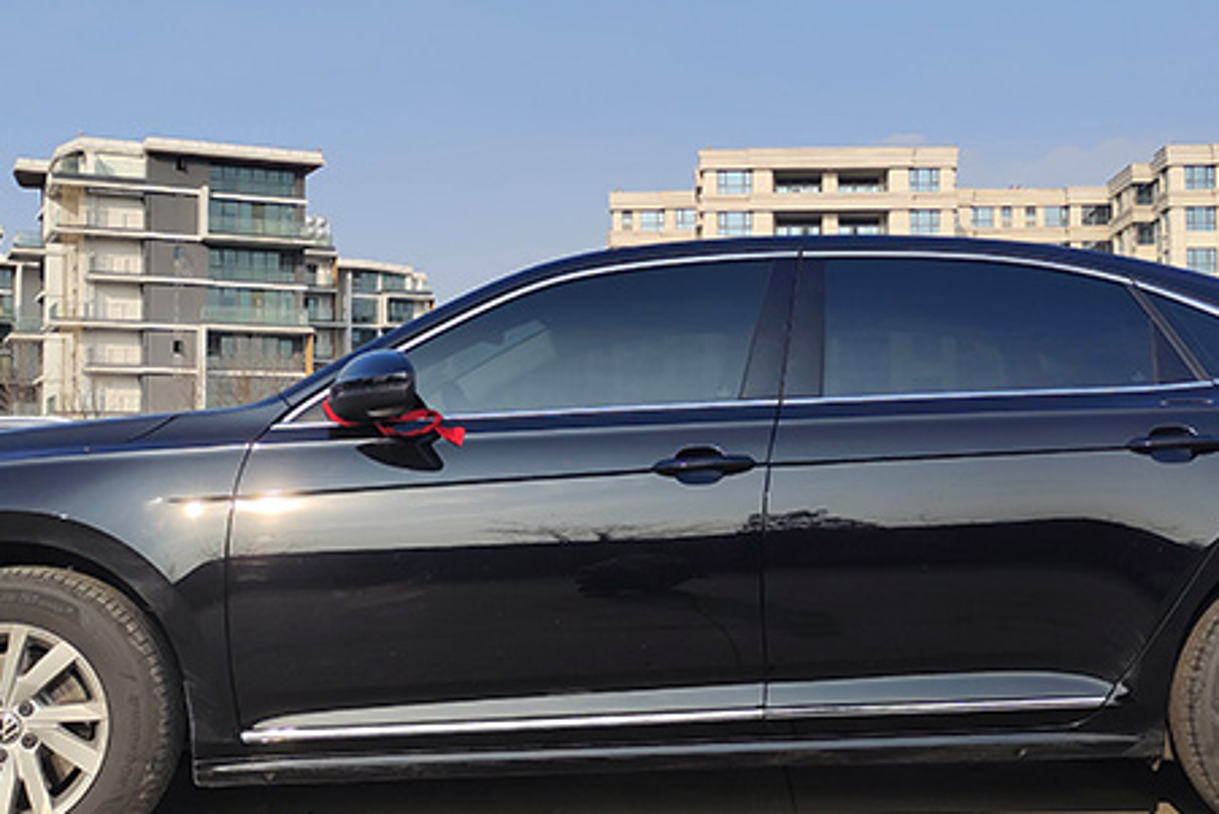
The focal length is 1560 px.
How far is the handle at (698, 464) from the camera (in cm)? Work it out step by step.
Endpoints: (653, 466), (757, 465)
Real size ~ 22.5 cm
Size in the image = sqrt((757 - 653)**2 + (466 - 465)**2) = 104 px
Depth = focal length * real size / size in the image = 1560 * 22.5 / 104 = 337.5 cm
